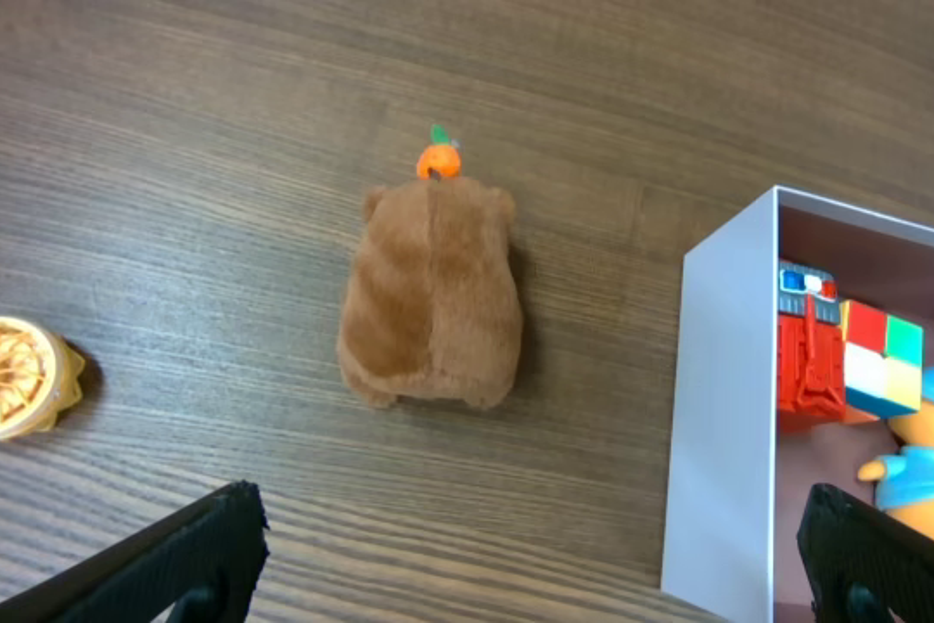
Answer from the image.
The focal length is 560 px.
1. Tool tip moves 6 centimetres along its heading. Still short of the brown plush at x=433, y=296 afterwards?
A) No
B) Yes
B
2. teleop check: sideways distance from claw to the brown plush at x=433, y=296?
A) 4 centimetres left
B) 4 centimetres right
A
